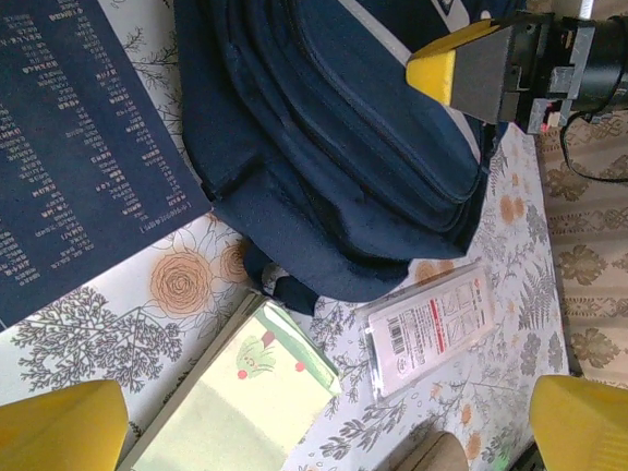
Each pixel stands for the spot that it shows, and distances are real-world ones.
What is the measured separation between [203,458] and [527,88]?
0.985ft

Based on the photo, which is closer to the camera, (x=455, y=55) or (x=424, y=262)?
(x=455, y=55)

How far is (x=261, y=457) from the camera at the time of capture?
27.0cm

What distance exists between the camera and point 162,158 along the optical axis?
25.1 cm

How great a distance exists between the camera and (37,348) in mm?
212

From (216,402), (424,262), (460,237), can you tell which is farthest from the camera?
(424,262)

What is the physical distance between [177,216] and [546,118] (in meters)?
0.23

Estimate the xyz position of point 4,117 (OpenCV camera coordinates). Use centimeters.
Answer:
(-14.7, -5.6, 20.3)

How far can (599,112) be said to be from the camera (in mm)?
278

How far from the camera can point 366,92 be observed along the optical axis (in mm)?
261

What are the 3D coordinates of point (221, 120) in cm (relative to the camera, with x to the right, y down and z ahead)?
(-5.5, -6.8, 25.4)

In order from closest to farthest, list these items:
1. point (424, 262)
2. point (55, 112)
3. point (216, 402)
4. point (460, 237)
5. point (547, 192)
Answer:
point (55, 112) → point (216, 402) → point (460, 237) → point (424, 262) → point (547, 192)

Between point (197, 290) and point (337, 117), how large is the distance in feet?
0.45

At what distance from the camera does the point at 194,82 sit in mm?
255

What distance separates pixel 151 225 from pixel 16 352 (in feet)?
0.29

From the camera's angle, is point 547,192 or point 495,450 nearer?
point 495,450

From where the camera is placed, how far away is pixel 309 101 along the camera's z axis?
0.799 ft

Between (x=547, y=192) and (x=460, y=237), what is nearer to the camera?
(x=460, y=237)

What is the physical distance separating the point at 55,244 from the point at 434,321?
13.20 inches

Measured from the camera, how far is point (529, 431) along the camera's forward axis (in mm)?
557

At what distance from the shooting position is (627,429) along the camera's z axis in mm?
65

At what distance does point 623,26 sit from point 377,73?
0.15 meters

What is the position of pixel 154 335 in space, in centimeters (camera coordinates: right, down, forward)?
(-9.4, 5.9, 25.0)
